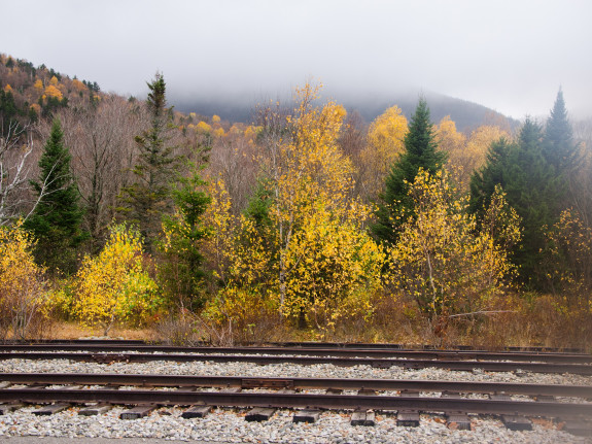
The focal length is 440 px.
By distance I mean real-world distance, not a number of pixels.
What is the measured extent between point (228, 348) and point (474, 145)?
163 feet

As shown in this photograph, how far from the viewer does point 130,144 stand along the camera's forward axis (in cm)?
4059

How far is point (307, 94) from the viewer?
646 inches

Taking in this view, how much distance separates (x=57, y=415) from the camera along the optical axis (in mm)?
6553

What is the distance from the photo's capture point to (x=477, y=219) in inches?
1046

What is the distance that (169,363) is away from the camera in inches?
374

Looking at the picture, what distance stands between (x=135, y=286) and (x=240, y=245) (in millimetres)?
4455

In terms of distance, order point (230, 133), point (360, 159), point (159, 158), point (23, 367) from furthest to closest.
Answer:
point (230, 133) → point (360, 159) → point (159, 158) → point (23, 367)

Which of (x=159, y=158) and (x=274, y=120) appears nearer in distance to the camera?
(x=274, y=120)

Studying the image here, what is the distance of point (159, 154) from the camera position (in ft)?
110

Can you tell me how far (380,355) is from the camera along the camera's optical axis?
10384 millimetres

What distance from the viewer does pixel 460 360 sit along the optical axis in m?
10.0

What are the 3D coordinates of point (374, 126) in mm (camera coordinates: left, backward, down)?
(-9050, -51420, -11084)

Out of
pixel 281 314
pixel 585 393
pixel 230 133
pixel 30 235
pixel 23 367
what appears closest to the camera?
pixel 585 393

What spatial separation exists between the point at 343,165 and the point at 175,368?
33.4 feet

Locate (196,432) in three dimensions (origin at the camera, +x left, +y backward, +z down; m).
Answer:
(1.35, -5.96, 2.83)

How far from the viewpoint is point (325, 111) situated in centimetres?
1648

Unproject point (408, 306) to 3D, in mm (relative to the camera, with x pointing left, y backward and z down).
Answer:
(-4105, -16269, 3089)

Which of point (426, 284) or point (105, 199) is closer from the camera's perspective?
point (426, 284)

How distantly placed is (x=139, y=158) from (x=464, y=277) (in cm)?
2846

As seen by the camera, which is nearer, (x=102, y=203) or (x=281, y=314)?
(x=281, y=314)

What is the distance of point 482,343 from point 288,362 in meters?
5.65

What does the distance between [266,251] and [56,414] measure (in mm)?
10615
